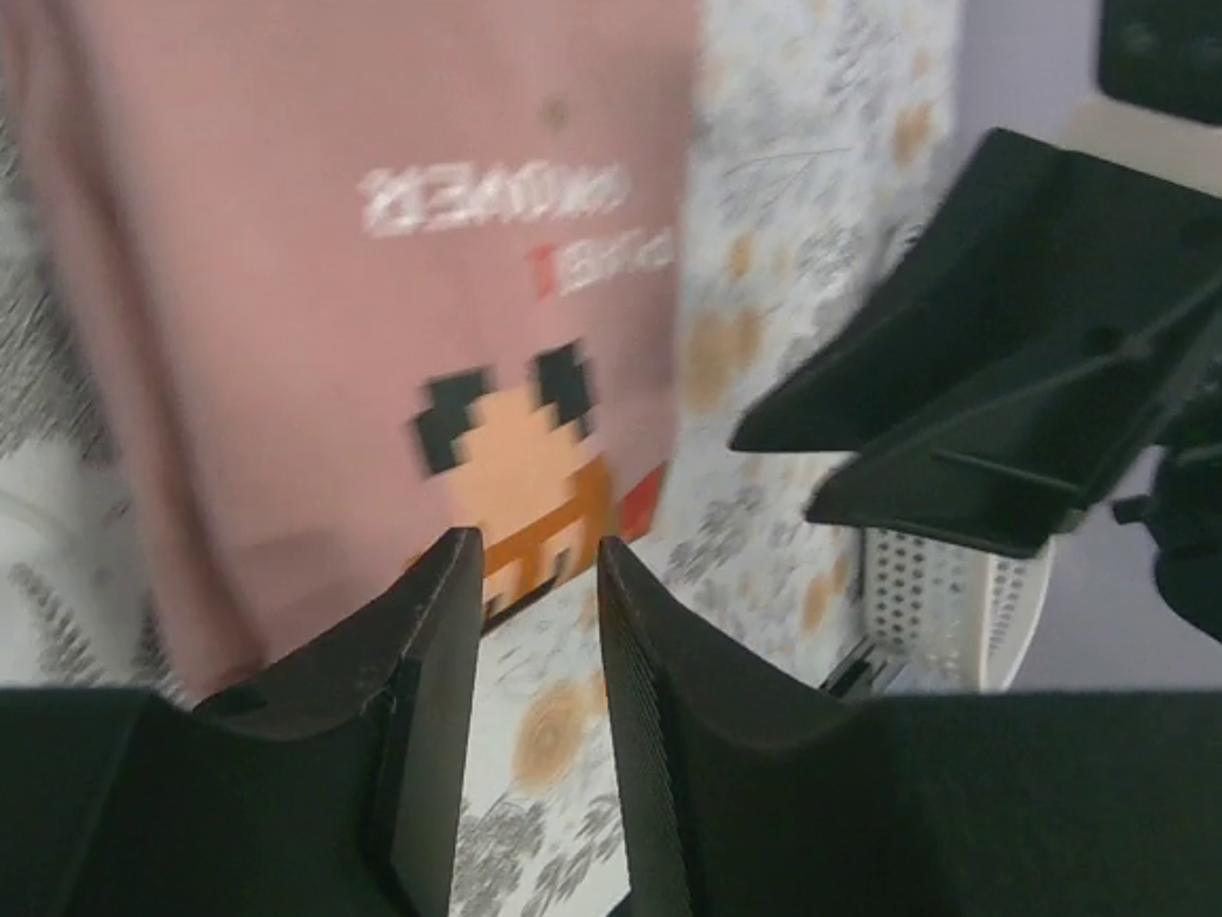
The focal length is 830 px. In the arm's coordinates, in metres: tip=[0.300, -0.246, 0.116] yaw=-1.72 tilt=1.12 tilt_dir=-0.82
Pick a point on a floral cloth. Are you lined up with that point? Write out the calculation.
Floral cloth: pixel (13, 581)
Where the gripper would land if it went straight down: (346, 518)
Offset right in the image ≈ -0.053 m
Offset up in the image ≈ -0.010 m
Image right, in the arm's axes = (cos(yaw), sin(yaw)) = (cos(-1.72), sin(-1.72)) = (-0.149, -0.989)
Image up, in the arm's axes = (-sin(yaw), cos(yaw)) = (0.989, -0.149)
Move = offset right × image right + offset up × image up = -0.053 × (-0.149, -0.989) + (-0.010) × (0.989, -0.149) = (-0.002, 0.054) m
Goal = tip + move = (0.300, -0.246) + (-0.002, 0.054) = (0.298, -0.192) m
Length of the move = √((-0.002)² + 0.054²) = 0.054 m
Lined up (within 0.02 m)? 0.054 ≥ 0.02, so no
